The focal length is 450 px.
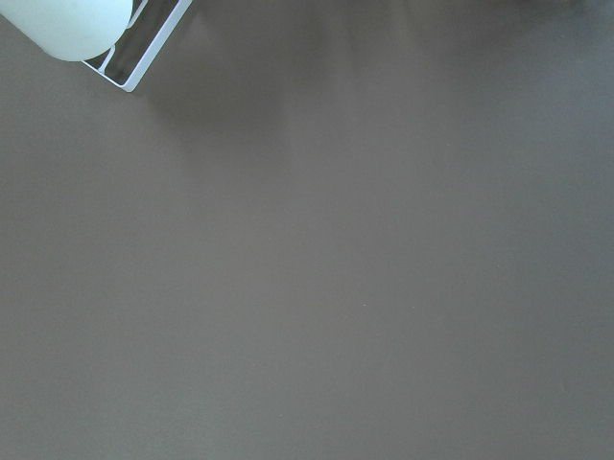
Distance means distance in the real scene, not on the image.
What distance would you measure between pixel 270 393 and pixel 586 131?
324 millimetres

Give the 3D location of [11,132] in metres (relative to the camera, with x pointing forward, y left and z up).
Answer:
(0.378, 0.253, 0.085)

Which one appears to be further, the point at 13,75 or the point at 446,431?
the point at 13,75

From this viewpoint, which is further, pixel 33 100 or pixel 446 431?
pixel 33 100

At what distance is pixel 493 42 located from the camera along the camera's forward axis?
350 millimetres

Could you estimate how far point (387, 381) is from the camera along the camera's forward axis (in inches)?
14.01

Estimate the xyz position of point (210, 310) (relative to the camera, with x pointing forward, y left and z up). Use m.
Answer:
(0.366, 0.080, -0.064)

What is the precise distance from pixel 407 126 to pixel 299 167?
9.1cm

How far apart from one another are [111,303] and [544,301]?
1.144 ft

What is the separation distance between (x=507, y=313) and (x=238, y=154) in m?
0.248

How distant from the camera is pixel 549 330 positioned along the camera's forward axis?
0.347 metres

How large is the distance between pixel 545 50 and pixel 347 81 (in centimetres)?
15.5

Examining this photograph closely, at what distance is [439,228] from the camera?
1.161 ft

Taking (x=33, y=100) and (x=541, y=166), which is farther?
(x=33, y=100)

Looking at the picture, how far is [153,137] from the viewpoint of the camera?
36.9 centimetres

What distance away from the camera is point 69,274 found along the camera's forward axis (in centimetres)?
37.5

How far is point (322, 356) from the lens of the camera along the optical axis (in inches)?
14.16

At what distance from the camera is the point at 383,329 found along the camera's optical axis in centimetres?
35.7

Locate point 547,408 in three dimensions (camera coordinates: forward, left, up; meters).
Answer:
(0.347, -0.187, -0.137)

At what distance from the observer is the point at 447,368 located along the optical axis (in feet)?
1.157

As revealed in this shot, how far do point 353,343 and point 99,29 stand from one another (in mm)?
289
